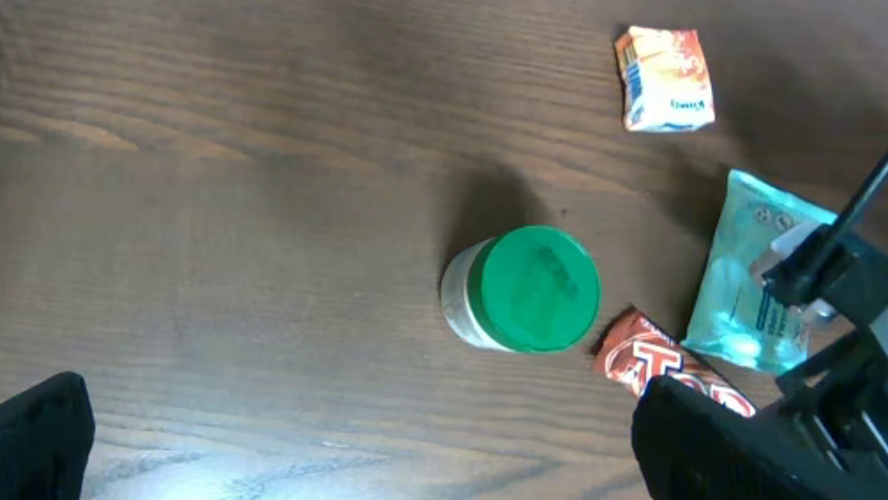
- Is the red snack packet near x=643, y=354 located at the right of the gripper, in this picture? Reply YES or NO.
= YES
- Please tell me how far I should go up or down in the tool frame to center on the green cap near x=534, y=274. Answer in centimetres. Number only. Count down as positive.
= 9.0
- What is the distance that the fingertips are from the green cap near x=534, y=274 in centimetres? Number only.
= 21.8
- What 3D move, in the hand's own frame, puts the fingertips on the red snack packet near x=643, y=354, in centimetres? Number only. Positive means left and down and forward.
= [-18.0, 17.2, 21.2]
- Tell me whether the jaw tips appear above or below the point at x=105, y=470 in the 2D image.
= above
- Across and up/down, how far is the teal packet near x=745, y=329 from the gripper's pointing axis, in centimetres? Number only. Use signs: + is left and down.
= [-24.6, 15.8]
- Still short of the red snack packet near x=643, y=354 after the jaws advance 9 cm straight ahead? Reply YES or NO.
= YES
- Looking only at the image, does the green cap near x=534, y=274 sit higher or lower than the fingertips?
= higher
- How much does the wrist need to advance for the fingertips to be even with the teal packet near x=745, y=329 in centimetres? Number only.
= 21.9
